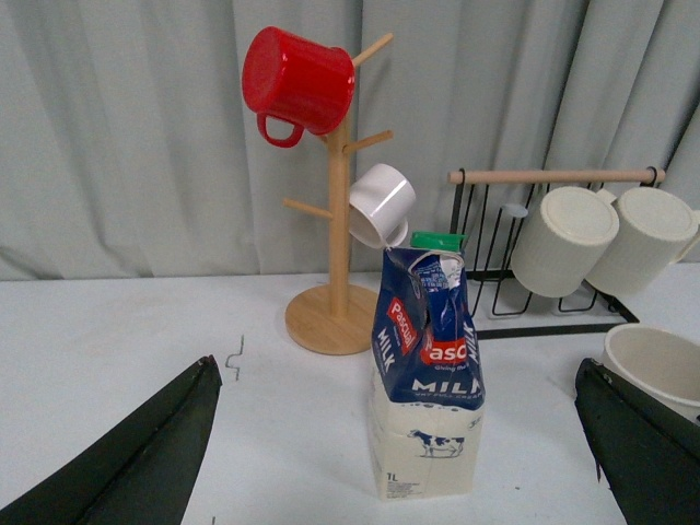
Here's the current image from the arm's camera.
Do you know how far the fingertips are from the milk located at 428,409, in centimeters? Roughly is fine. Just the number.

19

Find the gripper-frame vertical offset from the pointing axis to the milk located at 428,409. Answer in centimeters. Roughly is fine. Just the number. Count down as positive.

15

